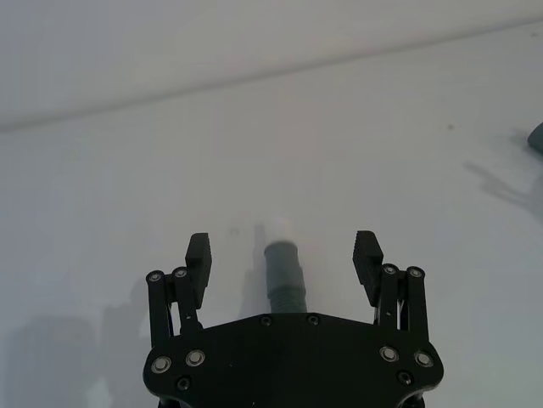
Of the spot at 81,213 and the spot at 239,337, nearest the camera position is the spot at 239,337.
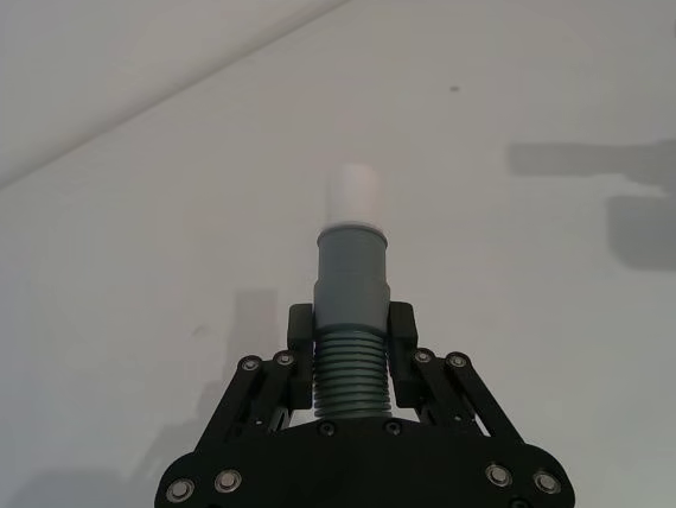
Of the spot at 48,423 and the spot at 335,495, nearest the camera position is the spot at 335,495.
